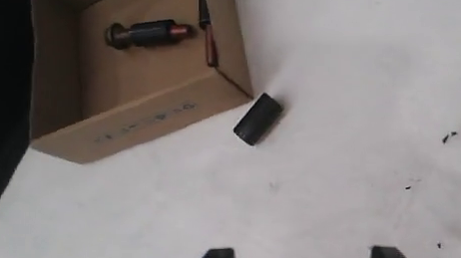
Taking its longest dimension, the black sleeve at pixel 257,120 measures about 33 mm.
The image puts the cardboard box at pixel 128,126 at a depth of 328 mm.
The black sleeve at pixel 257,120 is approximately 18 mm in width.
